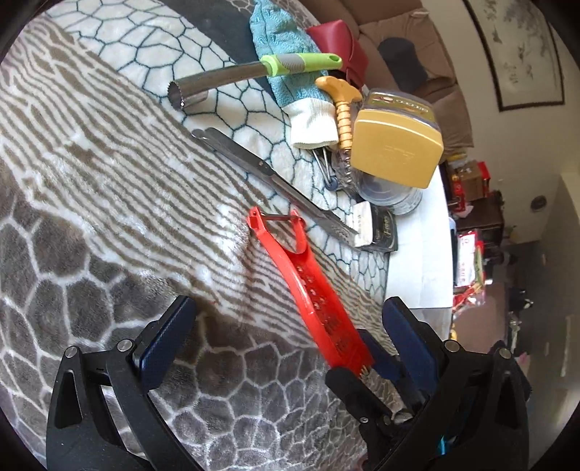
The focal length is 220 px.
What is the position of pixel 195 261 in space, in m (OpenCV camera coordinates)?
(-0.051, 0.015, 0.115)

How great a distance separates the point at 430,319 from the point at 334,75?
14.85 inches

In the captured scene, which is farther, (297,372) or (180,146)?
(297,372)

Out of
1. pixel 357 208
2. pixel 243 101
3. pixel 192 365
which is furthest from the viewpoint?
pixel 357 208

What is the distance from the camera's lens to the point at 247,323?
134mm

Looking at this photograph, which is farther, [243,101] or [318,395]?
[318,395]

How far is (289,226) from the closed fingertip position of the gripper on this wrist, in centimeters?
6.0

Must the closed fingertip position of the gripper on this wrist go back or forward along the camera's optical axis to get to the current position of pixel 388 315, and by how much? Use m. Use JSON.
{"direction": "back", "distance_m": 0.033}

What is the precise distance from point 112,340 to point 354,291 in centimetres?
23.2

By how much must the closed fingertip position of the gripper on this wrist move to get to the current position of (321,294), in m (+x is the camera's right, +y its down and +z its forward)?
(0.024, 0.007, 0.021)

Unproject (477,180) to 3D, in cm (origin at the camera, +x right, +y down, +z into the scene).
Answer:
(187.0, -52.9, 158.2)

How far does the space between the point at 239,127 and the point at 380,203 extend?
0.599 ft

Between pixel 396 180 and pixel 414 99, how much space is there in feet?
0.39

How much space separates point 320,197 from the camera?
8.36 inches

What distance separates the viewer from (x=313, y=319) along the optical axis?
12.4cm

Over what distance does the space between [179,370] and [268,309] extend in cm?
7.3

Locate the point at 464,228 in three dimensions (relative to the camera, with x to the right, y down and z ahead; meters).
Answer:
(1.967, -0.058, 1.927)

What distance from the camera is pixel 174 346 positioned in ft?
0.26

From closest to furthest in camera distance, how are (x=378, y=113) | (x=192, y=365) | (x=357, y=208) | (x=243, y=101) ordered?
(x=192, y=365) < (x=243, y=101) < (x=378, y=113) < (x=357, y=208)

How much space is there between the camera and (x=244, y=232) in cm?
13.9

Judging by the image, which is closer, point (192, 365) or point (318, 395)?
point (192, 365)

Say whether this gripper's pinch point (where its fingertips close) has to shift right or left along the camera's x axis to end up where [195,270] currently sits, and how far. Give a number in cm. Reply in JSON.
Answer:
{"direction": "left", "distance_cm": 5.0}

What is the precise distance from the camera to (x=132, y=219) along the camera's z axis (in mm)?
90

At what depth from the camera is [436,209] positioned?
0.30 m

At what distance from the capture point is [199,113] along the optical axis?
12.3cm

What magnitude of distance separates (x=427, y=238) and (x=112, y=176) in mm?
360

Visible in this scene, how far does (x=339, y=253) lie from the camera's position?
0.742 feet
